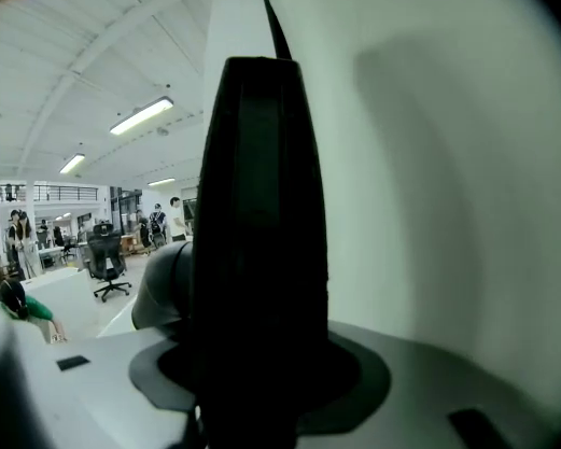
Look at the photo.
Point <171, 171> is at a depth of 426.2 centimetres.
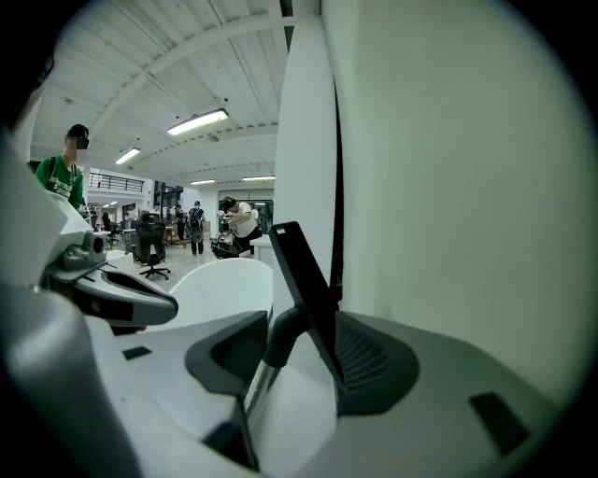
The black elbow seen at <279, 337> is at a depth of 16.3 centimetres.
